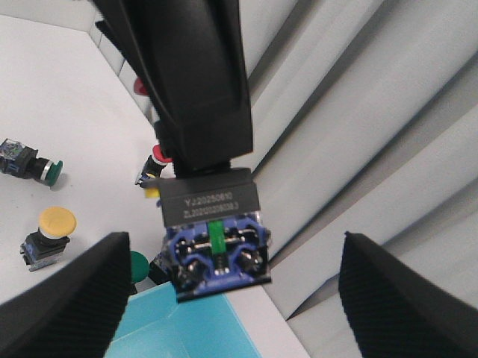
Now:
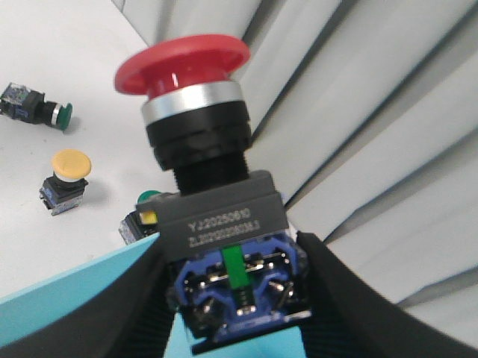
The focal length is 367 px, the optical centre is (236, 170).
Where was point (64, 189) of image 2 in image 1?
[46, 246]
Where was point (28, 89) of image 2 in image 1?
[23, 146]
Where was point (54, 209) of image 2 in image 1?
[33, 265]
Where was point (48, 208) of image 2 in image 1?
[27, 263]
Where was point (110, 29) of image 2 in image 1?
[106, 93]
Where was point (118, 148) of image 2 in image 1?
[102, 206]
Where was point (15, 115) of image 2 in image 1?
[6, 170]
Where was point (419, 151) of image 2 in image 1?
[385, 227]
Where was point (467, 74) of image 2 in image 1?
[425, 163]
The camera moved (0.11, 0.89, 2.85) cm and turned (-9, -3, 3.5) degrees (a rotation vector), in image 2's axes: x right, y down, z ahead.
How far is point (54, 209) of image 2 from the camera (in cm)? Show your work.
In image 1: (33, 265)
Lens distortion: small
With the camera's turn undone = (33, 265) rotated by (9, 3, -3.5) degrees = (67, 215)
Disparity in x = 67 − 54 = 13 px
Pixels from centre = 67 − 236 = -169 px
Depth = (focal length × move right − pixels from centre × move ahead) ÷ disparity = (367 × 0.11 − (-169) × 2.85) ÷ 13 = (40.37 − (-481.65)) ÷ 13 = 522.02 ÷ 13 = 40.2 cm
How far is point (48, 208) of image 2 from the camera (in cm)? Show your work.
In image 1: (27, 263)
Lens distortion: small
With the camera's turn undone = (27, 263) rotated by (9, 3, -3.5) degrees = (61, 213)
Disparity in x = 61 − 48 = 13 px
Pixels from centre = 61 − 236 = -175 px
Depth = (focal length × move right − pixels from centre × move ahead) ÷ disparity = (367 × 0.11 − (-175) × 2.85) ÷ 13 = (40.37 − (-498.75)) ÷ 13 = 539.12 ÷ 13 = 41.5 cm
